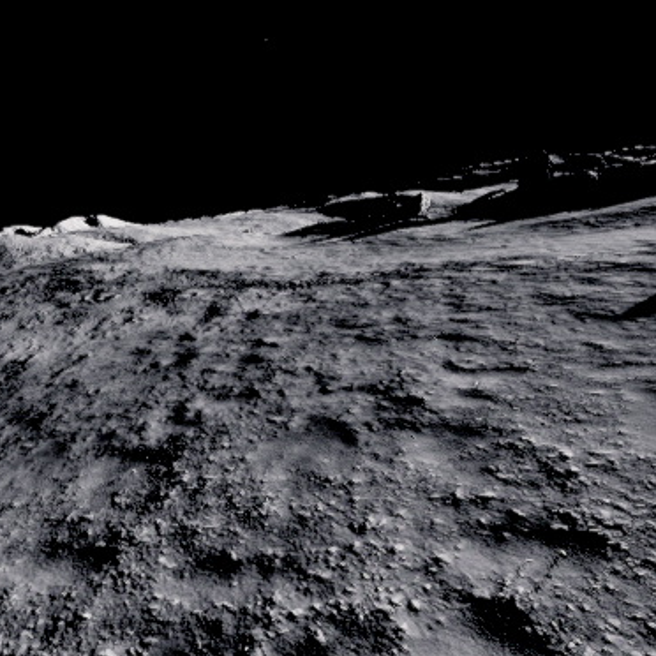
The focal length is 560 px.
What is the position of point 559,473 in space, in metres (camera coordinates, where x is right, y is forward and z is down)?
(2.13, 5.28, 1.33)

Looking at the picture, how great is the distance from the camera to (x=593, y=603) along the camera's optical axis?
370 centimetres

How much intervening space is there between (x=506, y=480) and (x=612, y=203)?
40529mm

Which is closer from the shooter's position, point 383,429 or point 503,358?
point 383,429

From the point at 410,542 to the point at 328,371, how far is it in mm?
5181

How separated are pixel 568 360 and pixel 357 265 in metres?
18.5

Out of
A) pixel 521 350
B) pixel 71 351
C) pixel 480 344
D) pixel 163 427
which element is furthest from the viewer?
pixel 71 351

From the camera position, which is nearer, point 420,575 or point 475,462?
point 420,575

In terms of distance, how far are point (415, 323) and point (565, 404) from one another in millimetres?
5403

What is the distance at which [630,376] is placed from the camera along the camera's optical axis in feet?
24.0

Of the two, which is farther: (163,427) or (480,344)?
(480,344)

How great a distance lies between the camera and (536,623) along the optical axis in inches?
143

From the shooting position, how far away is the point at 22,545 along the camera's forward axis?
5.72 m

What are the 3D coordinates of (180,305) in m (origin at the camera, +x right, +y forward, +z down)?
(-5.37, 20.53, -0.82)

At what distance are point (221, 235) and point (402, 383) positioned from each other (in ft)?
142

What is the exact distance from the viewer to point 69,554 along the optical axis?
538cm

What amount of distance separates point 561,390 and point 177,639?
530cm

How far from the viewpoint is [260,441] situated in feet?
23.7

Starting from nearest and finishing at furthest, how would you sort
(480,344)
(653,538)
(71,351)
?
(653,538), (480,344), (71,351)

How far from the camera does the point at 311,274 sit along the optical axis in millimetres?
24727

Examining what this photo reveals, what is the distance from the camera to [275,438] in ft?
23.7

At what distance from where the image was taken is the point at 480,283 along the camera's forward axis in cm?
1570

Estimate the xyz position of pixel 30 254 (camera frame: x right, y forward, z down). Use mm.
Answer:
(-27701, 52001, -6859)
